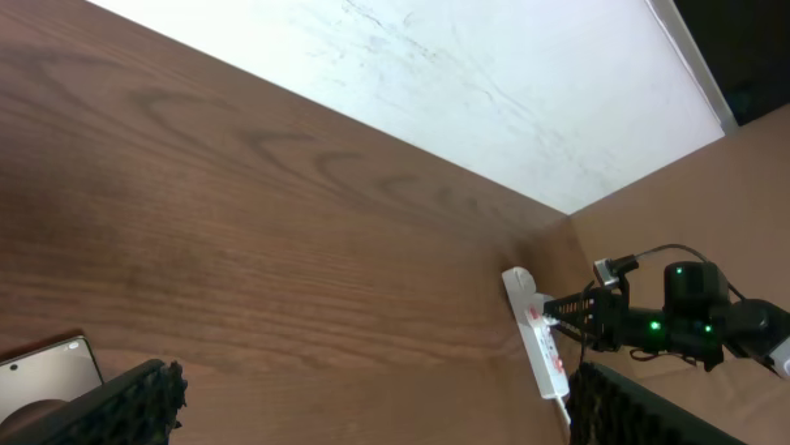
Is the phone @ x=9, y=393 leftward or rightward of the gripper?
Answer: The answer is left.
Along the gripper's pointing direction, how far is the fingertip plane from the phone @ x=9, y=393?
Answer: Around 0.104 meters to go.
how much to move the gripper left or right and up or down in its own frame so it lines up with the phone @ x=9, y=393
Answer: It's 0.209 meters left and 0.115 meters down.
